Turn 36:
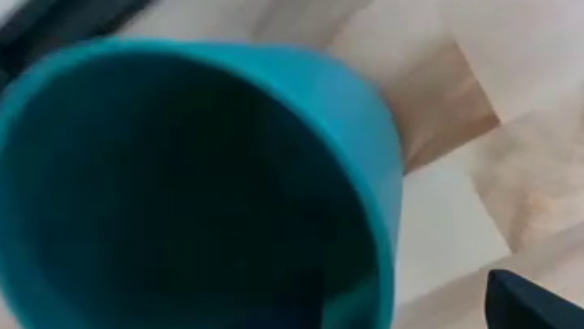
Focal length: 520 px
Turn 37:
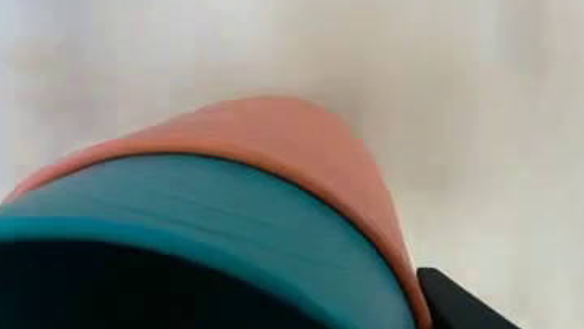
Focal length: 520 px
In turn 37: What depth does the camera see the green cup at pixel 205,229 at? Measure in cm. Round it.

6 cm.

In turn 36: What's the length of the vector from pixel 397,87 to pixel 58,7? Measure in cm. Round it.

12 cm.

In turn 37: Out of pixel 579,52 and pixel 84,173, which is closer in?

Pixel 84,173.

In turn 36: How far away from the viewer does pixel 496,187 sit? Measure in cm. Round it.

17 cm.

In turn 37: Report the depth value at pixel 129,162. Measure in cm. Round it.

8 cm.

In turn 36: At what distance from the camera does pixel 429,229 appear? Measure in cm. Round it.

18 cm.

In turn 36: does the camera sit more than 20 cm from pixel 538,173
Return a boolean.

False

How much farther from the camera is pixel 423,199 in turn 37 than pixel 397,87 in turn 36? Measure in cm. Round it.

3 cm.

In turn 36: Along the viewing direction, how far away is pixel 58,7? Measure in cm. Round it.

19 cm.

